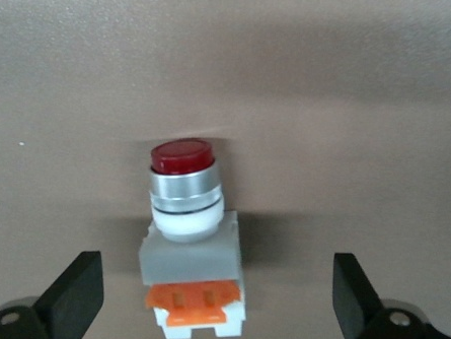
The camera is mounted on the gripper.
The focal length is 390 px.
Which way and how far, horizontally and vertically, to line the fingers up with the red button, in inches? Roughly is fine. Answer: left by 0 inches, up by 2 inches
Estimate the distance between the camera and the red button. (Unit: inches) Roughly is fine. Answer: 6 inches
